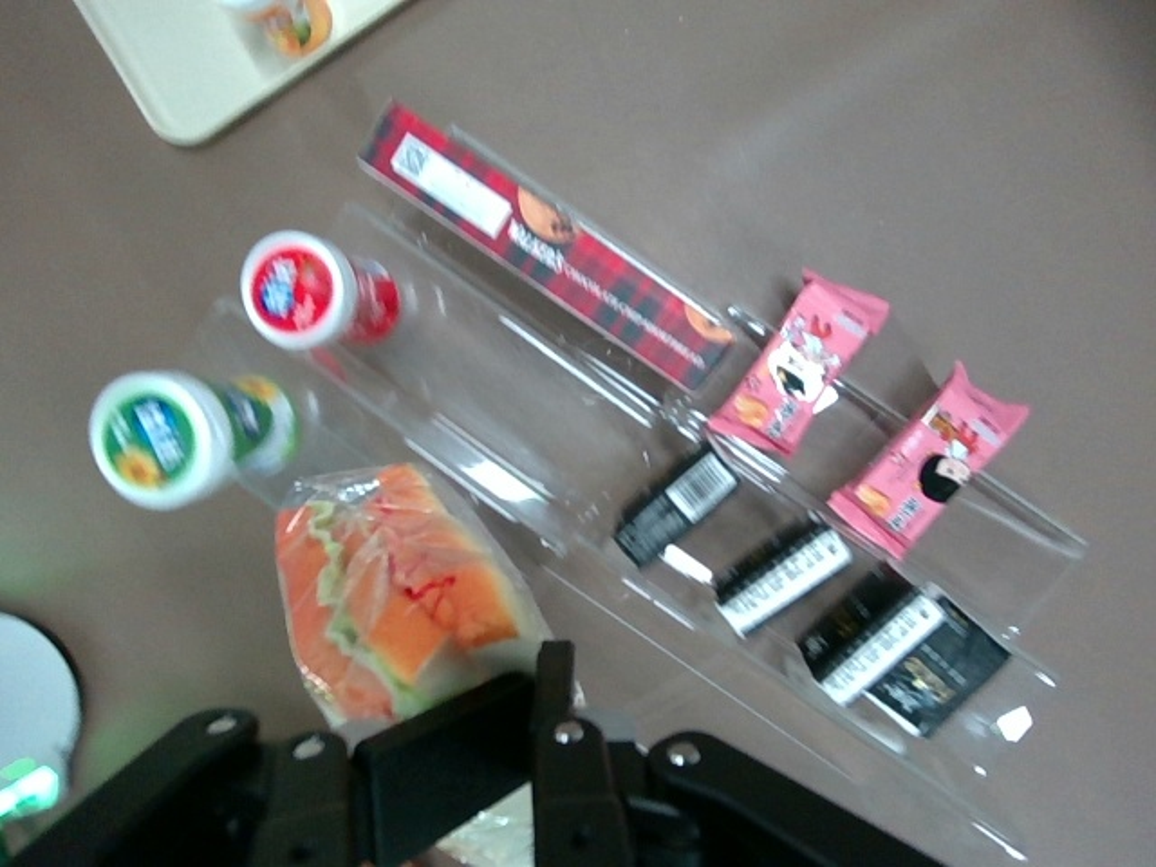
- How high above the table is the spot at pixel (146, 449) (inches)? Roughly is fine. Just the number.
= 9
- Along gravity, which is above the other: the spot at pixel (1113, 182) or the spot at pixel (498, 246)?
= spot at pixel (498, 246)
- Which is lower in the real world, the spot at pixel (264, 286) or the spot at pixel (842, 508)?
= spot at pixel (842, 508)
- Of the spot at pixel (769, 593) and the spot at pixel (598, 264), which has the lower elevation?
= spot at pixel (598, 264)
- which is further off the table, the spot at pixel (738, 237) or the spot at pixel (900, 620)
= spot at pixel (900, 620)
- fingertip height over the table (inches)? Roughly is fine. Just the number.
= 14
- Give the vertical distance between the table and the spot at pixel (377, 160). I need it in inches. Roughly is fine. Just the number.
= 4
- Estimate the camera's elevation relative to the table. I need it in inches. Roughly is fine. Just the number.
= 20
